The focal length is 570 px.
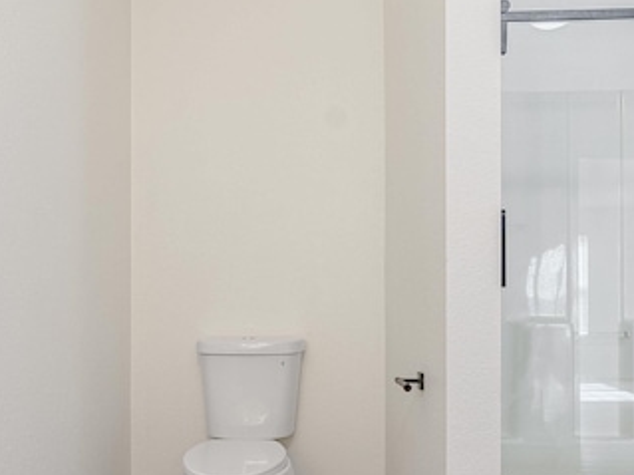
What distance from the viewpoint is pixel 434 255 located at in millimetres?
1398

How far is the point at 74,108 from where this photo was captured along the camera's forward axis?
1759 millimetres

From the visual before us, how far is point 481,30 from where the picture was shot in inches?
50.5

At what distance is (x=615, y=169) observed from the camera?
8.29ft

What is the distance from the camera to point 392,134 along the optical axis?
215 cm

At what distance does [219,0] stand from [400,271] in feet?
4.44

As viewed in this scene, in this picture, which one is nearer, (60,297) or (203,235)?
(60,297)

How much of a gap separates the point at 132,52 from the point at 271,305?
119 cm

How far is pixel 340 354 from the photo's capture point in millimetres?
2303

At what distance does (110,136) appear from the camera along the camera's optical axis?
207 cm

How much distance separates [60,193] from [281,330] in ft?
3.41

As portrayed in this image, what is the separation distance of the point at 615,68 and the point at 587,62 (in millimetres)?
112

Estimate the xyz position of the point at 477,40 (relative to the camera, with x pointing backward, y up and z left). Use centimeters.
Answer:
(-128, 40, -32)

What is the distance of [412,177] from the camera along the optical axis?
1.72 metres

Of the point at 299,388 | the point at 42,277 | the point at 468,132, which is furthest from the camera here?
the point at 299,388

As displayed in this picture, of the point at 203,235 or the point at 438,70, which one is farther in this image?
the point at 203,235

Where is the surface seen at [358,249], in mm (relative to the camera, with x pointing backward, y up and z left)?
(-2341, -56, -153)

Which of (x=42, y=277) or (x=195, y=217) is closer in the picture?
(x=42, y=277)

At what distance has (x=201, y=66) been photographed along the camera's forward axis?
7.76 feet

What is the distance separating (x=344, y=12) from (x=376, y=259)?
0.99 meters

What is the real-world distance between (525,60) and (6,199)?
2047 millimetres

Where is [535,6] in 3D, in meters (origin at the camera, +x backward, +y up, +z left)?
(-2.66, 0.95, -0.89)

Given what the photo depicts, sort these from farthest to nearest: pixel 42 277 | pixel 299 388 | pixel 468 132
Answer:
pixel 299 388 > pixel 42 277 > pixel 468 132
